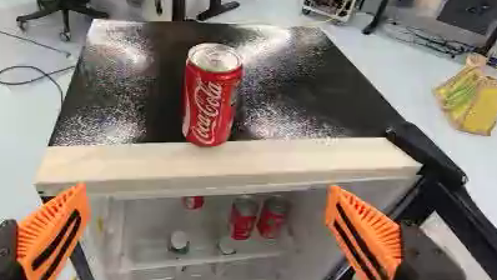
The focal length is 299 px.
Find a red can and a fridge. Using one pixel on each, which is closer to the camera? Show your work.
Red can: pixel (212, 94), depth ≈ 29.6 cm
Fridge: pixel (135, 84), depth ≈ 42.6 cm
Depths: 29.6 < 42.6
Closer: red can
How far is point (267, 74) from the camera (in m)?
0.478
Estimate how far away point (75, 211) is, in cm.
16.1
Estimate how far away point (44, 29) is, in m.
2.180
